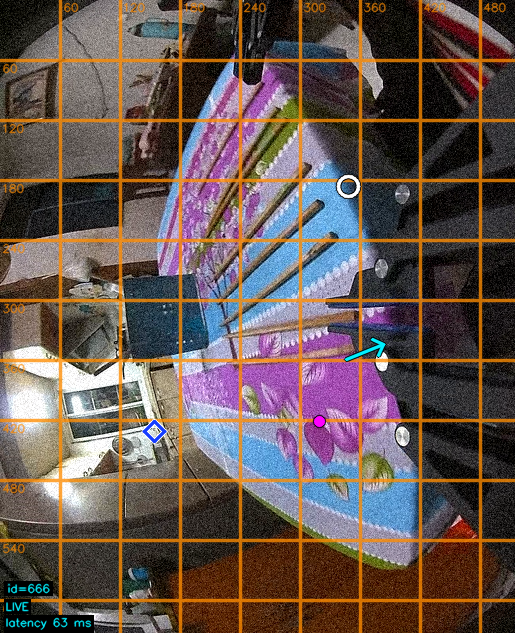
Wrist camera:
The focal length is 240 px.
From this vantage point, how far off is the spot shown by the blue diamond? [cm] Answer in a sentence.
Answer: The spot shown by the blue diamond sits 294.5 centimeters from the camera.
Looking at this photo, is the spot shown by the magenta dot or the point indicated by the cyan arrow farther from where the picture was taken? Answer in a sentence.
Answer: Depth comparison of the spot shown by the magenta dot and the point indicated by the cyan arrow: the farther is the spot shown by the magenta dot.
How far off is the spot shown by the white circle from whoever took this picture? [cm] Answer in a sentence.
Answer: The camera sees the spot shown by the white circle at a depth of 14.9 centimeters.
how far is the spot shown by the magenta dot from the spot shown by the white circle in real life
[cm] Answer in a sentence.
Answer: distance from the spot shown by the white circle to the spot shown by the magenta dot is roughly 19.7 centimeters
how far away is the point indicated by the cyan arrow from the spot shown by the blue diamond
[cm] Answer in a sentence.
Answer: Measured point to point, the spot shown by the blue diamond and the point indicated by the cyan arrow are 372.1 centimeters apart.
